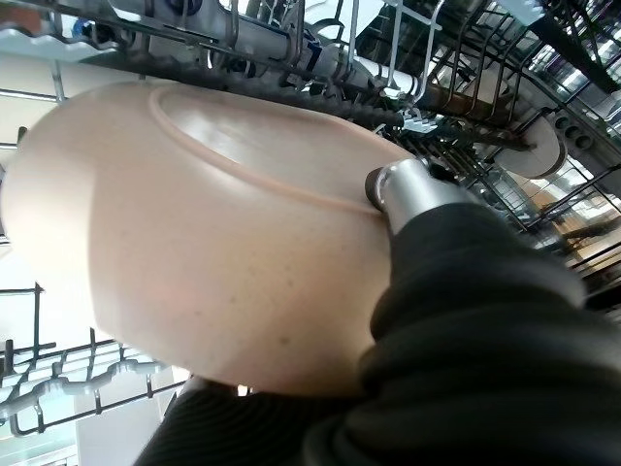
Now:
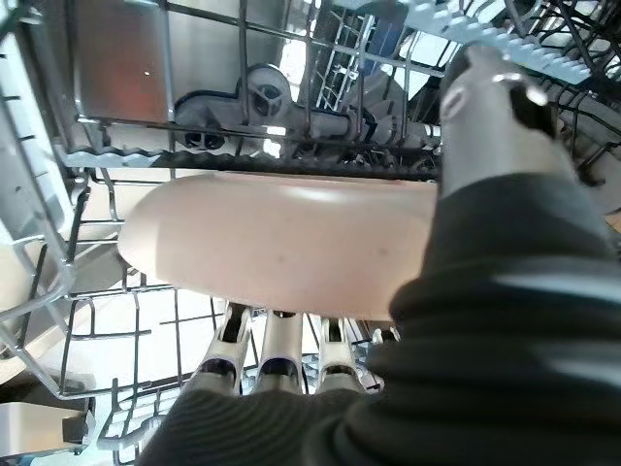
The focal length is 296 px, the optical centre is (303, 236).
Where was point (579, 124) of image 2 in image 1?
[520, 88]
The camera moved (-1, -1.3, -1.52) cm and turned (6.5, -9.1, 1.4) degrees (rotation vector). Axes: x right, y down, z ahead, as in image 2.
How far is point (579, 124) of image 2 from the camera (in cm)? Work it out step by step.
Same point in image 1: (520, 88)
Lens distortion: small
Corrected for the turn = (520, 88) rotated by (-6.5, 9.1, -1.4) degrees = (583, 105)
Shift in y = 105 - 124 = -19 px
Pixels from centre = 105 - 236 = -131 px
Depth = (focal length * move down - pixels from centre * move ahead) / shift = (296 * (-1.3) - (-131) * (-1.52)) / (-19) = (-384.8 - 199.12) / (-19) = -583.92 / (-19) = 30.7 cm
